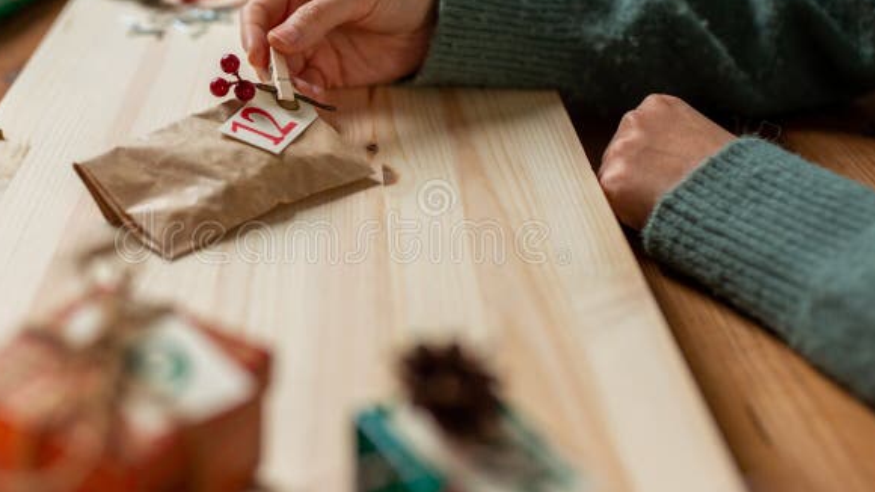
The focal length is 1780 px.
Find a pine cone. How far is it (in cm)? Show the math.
Position in the image: (453, 390)
Edges: (411, 352), (495, 429)
Size in the image = √((495 − 411)² + (429 − 352)²) = 114 px
True size ≈ 3.7 cm
Depth = focal length × true size ÷ size in the image = 1780 × 3.7 ÷ 114 = 57.8 cm
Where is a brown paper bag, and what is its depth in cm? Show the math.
Position in the image: (213, 180)
Edges: (92, 195), (364, 159)
Size in the image = √((364 − 92)² + (195 − 159)²) = 274 px
True size ≈ 12.3 cm
Depth = focal length × true size ÷ size in the image = 1780 × 12.3 ÷ 274 = 79.9 cm
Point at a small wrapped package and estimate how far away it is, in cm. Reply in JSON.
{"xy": [107, 424], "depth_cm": 55.7}
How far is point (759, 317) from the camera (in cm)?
75.2
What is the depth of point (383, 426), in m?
0.593
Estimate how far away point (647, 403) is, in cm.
65.6
